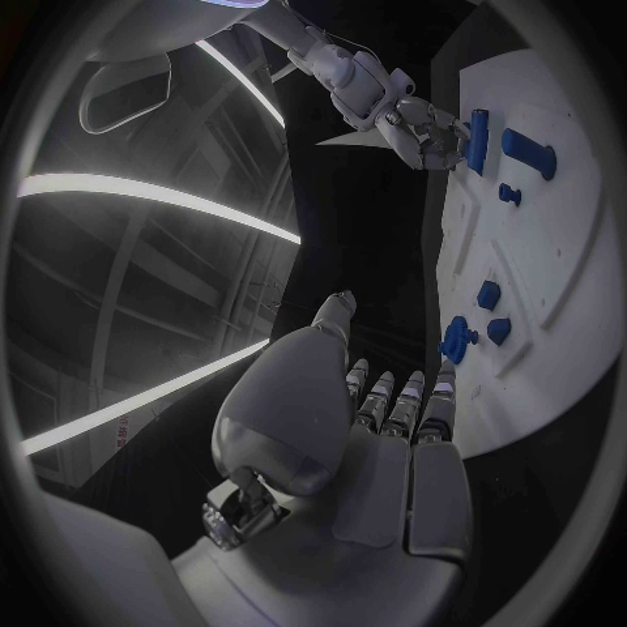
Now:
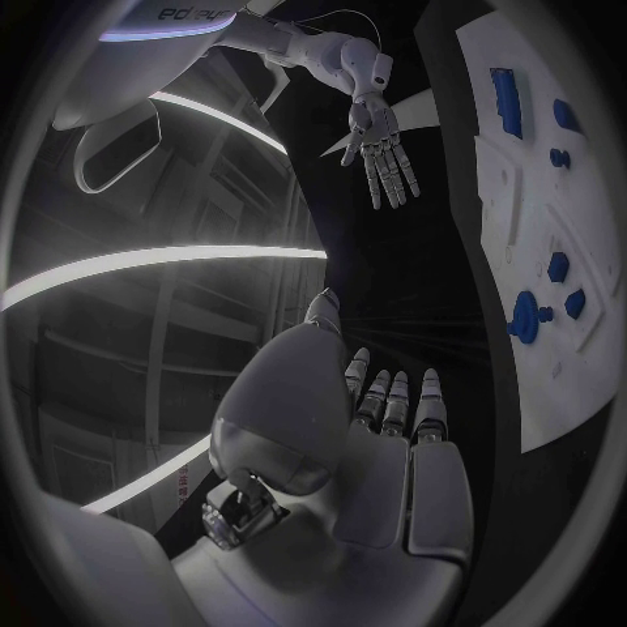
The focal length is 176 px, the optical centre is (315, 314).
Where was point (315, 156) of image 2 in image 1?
[311, 142]
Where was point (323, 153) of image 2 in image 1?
[319, 142]
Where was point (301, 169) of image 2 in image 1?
[295, 150]
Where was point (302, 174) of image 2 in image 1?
[295, 155]
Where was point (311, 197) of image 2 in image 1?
[298, 181]
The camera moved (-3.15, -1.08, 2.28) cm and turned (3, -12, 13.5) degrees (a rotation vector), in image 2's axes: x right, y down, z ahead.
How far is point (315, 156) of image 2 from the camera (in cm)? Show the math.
Match in image 1: (311, 142)
Lens distortion: too large to triangulate
Depth ≈ 130.6 cm
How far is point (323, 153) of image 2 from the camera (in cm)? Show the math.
Match in image 1: (319, 142)
Lens distortion: too large to triangulate
Depth ≈ 125.8 cm
